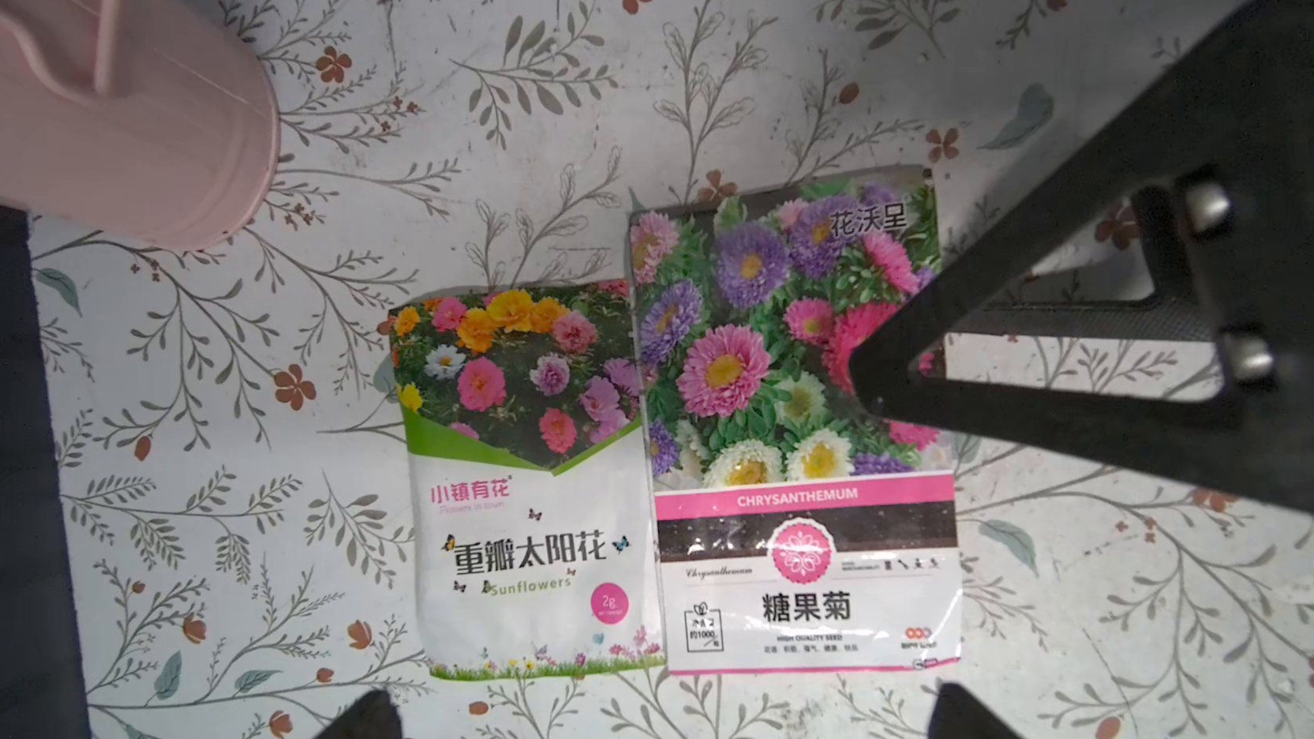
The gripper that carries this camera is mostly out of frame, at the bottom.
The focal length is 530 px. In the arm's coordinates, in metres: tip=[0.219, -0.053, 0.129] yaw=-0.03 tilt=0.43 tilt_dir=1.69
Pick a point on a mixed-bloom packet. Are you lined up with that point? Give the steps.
Mixed-bloom packet: pixel (520, 387)
Where the gripper would land: (674, 535)
Gap right in the picture ≈ -0.062 m
Gap up in the picture ≈ 0.056 m
Picture right, in the arm's axes = (cos(yaw), sin(yaw)) = (cos(-0.03), sin(-0.03)) = (1.000, -0.030)
Picture up, in the arm's axes = (-sin(yaw), cos(yaw)) = (0.030, 1.000)
Move = gap right · picture right + gap up · picture up = -0.062 · (1.000, -0.030) + 0.056 · (0.030, 1.000) = (-0.060, 0.058) m
Goal = tip + move = (0.219, -0.053) + (-0.060, 0.058) = (0.159, 0.005) m
Length of the move = √((-0.060)² + 0.058²) = 0.083 m
Lined up (within 0.02 m)? 0.083 ≥ 0.02, so no
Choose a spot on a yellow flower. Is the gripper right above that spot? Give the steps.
Yellow flower: pixel (509, 308)
Where the gripper would land: (674, 535)
Gap right in the picture ≈ -0.066 m
Gap up in the picture ≈ 0.085 m
Picture right, in the arm's axes = (cos(yaw), sin(yaw)) = (cos(-0.03), sin(-0.03)) = (1.000, -0.030)
Picture up, in the arm's axes = (-sin(yaw), cos(yaw)) = (0.030, 1.000)
Move = gap right · picture right + gap up · picture up = -0.066 · (1.000, -0.030) + 0.085 · (0.030, 1.000) = (-0.063, 0.087) m
Goal = tip + move = (0.219, -0.053) + (-0.063, 0.087) = (0.156, 0.034) m
Length of the move = √((-0.063)² + 0.087²) = 0.107 m
Lined up (within 0.02 m)? 0.107 ≥ 0.02, so no
